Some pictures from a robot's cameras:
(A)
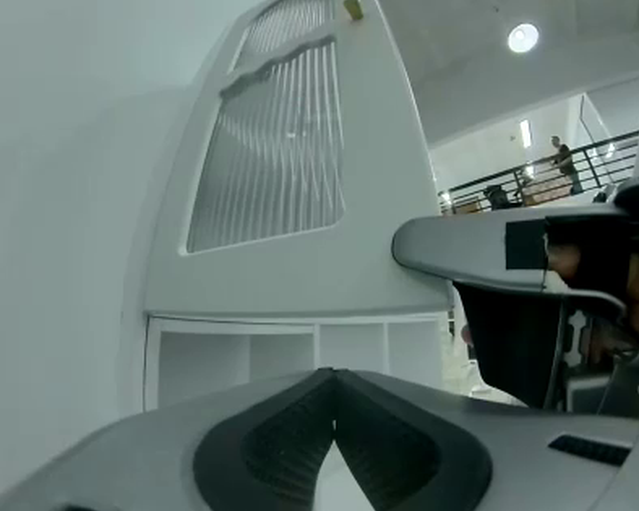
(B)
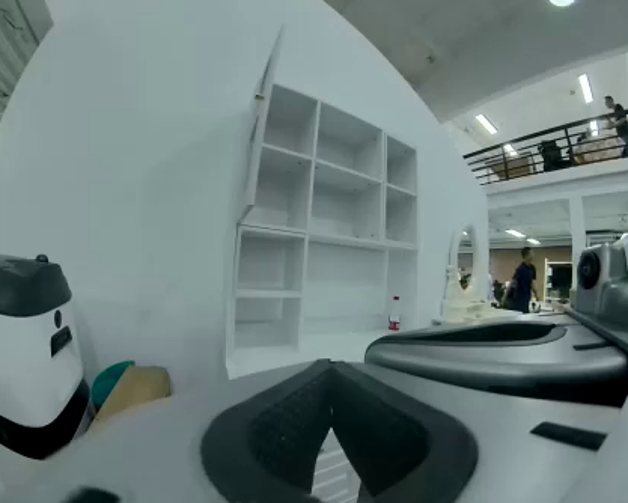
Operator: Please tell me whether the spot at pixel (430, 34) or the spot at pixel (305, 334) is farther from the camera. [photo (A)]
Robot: spot at pixel (430, 34)
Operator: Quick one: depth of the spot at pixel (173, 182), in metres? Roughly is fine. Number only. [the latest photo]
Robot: 0.9
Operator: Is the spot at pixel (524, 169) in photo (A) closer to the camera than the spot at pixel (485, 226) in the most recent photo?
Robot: no
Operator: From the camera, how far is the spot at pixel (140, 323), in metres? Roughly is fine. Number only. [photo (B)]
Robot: 0.8
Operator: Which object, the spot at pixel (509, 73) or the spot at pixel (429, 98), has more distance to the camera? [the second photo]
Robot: spot at pixel (429, 98)
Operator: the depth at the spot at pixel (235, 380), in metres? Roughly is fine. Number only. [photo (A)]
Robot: 0.5
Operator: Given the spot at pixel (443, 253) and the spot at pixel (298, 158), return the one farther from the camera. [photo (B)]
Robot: spot at pixel (443, 253)
